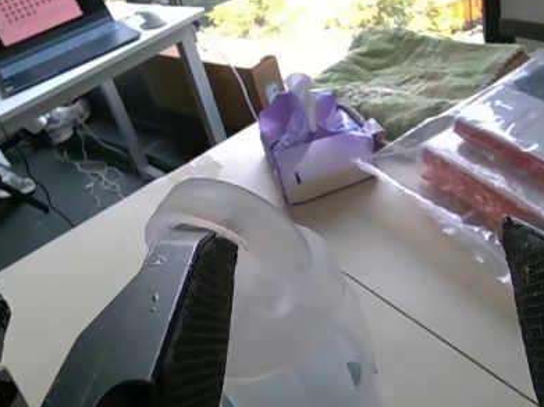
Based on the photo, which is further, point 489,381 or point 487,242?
point 487,242

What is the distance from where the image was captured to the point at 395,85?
623 mm

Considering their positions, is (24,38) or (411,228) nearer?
(411,228)

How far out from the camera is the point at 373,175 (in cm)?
51.8

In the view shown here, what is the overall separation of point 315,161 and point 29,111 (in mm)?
759

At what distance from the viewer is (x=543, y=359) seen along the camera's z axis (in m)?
0.08

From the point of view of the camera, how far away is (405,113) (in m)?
0.55

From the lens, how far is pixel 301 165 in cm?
49.9

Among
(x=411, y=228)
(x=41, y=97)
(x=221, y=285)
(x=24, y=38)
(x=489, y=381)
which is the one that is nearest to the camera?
(x=221, y=285)

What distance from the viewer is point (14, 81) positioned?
1.13m

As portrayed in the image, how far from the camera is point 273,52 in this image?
1348mm

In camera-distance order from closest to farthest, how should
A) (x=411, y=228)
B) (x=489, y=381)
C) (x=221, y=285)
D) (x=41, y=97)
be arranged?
1. (x=221, y=285)
2. (x=489, y=381)
3. (x=411, y=228)
4. (x=41, y=97)

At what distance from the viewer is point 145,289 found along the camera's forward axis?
73mm

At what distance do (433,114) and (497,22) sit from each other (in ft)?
1.50

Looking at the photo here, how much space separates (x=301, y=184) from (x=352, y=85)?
0.588 ft

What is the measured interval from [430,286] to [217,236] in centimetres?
33.8

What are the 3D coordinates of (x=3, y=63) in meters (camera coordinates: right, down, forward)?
(-0.599, -0.314, 1.240)

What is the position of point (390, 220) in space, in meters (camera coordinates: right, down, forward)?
(0.102, 0.014, 0.469)

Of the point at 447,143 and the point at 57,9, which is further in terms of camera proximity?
the point at 57,9

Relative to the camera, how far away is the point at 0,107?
3.459 ft

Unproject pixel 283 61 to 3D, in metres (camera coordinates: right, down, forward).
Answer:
(0.028, -0.358, 1.381)

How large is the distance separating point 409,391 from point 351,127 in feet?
0.88

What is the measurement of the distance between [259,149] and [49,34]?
0.86m
